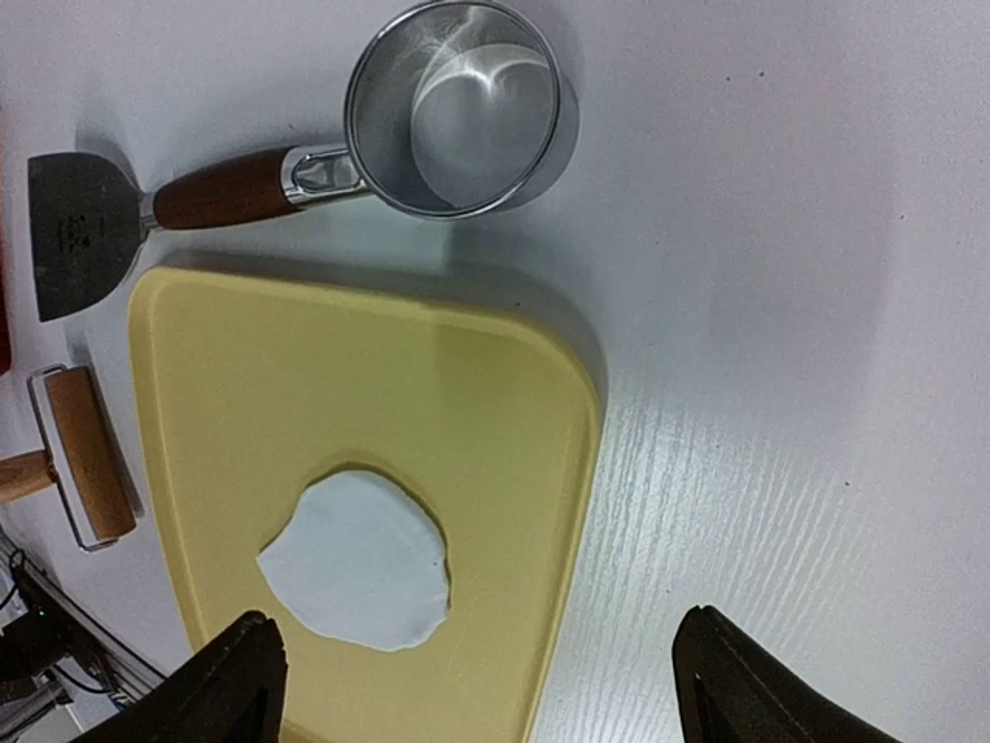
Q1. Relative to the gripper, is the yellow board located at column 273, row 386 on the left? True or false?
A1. True.

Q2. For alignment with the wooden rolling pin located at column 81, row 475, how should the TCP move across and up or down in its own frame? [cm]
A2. Left: 23.5cm, down: 7.4cm.

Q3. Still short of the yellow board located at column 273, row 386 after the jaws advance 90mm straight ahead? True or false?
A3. True.

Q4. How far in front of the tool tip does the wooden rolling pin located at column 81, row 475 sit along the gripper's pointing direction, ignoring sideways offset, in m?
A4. 0.131m.

